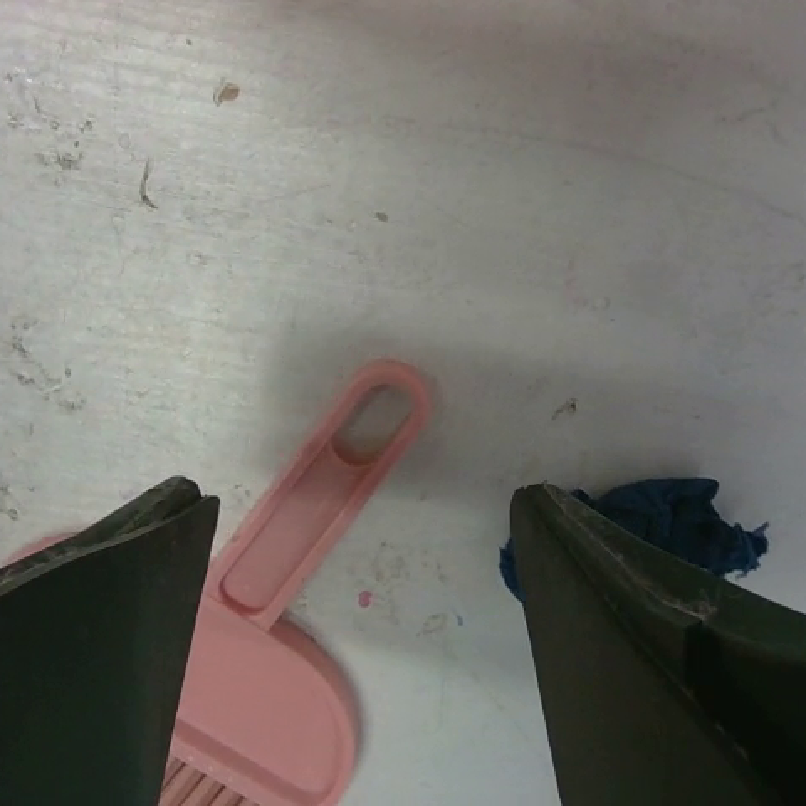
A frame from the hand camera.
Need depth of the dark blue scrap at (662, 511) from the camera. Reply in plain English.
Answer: The dark blue scrap at (662, 511) lies at roughly 172 millimetres from the camera.
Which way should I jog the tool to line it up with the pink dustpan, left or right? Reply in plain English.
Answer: To line up with the pink dustpan, the gripper must shift left.
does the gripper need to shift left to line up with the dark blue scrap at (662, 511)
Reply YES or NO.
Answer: NO
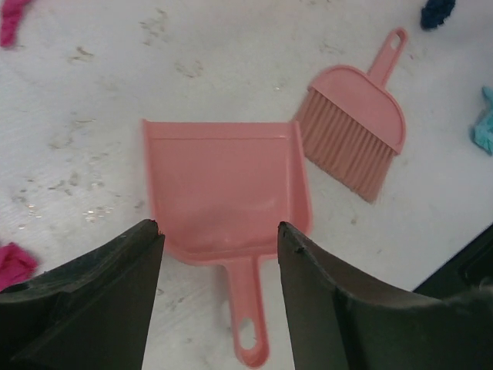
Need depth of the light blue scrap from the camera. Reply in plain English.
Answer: The light blue scrap lies at roughly 389 millimetres from the camera.
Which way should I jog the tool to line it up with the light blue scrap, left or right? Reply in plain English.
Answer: To line up with the light blue scrap, the gripper must shift right.
